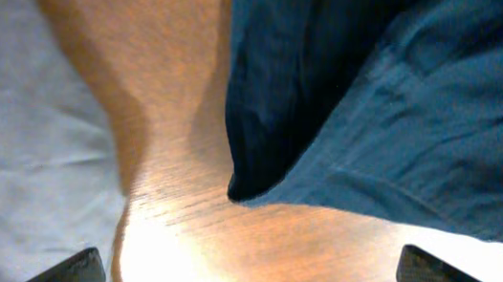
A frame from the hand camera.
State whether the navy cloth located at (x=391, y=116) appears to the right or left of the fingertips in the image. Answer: right
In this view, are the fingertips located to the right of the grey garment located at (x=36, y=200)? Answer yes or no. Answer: yes
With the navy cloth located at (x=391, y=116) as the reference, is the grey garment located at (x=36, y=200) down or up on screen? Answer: down
